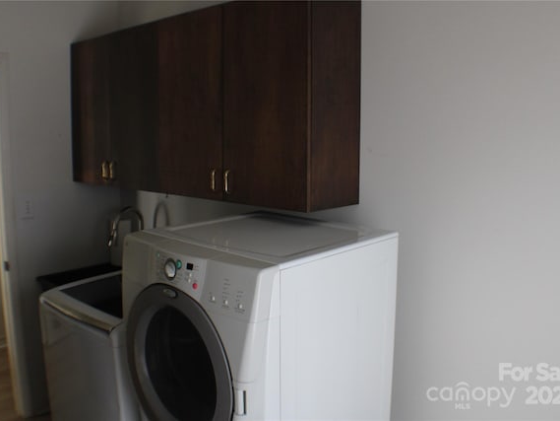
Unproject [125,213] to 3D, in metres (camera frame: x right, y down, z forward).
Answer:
(-0.88, 0.02, 3.10)

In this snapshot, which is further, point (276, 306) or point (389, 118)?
point (389, 118)

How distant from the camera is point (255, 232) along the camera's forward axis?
1.89 metres

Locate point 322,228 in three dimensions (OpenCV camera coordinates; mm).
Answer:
(152, 64, 1946)

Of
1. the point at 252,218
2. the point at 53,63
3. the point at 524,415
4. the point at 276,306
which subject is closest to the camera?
the point at 276,306

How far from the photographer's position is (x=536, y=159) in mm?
1592

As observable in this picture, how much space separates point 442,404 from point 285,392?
2.23 ft

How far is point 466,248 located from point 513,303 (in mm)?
216

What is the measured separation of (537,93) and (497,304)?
25.8 inches

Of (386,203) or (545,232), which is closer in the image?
(545,232)

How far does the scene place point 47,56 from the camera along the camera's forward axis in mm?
2882

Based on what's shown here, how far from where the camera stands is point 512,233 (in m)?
1.66

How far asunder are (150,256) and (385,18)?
1.14 meters

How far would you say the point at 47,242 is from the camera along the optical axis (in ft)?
9.87

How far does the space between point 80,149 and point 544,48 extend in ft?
7.68

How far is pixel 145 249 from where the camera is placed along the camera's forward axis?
5.63 ft

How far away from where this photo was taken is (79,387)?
2155 millimetres

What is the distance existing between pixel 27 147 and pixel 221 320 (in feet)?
6.34

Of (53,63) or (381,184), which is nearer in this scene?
(381,184)

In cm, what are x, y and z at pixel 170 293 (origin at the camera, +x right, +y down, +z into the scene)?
(-32, 24, 160)

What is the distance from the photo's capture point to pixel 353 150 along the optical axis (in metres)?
1.98

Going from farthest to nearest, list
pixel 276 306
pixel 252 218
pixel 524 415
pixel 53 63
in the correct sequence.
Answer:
pixel 53 63, pixel 252 218, pixel 524 415, pixel 276 306

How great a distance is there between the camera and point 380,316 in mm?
1814
